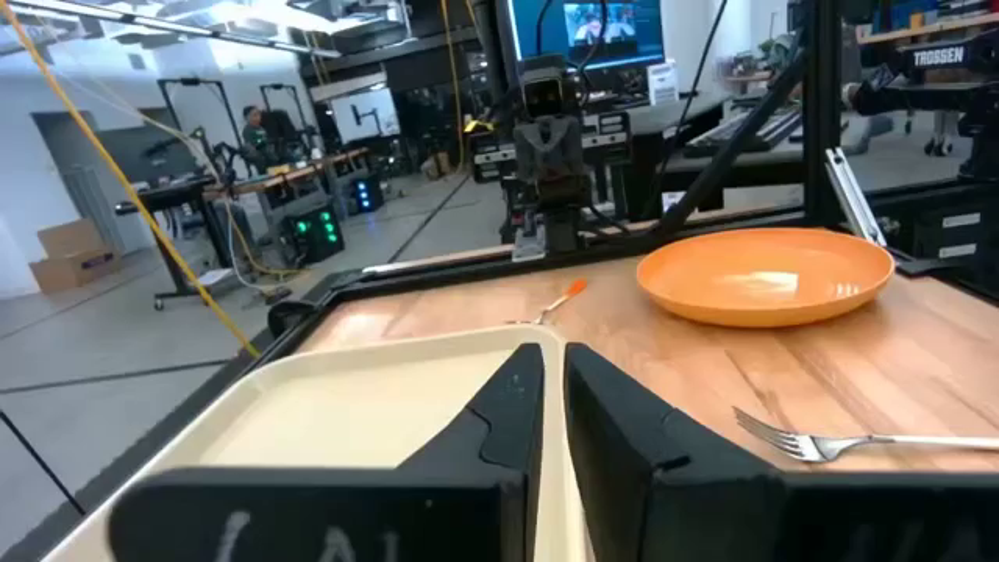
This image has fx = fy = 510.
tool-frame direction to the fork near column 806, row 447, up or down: Down
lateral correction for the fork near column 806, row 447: Right
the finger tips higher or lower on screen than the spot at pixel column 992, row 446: Higher
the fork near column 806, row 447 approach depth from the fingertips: 17.3 cm
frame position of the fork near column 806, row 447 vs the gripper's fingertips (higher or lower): Lower
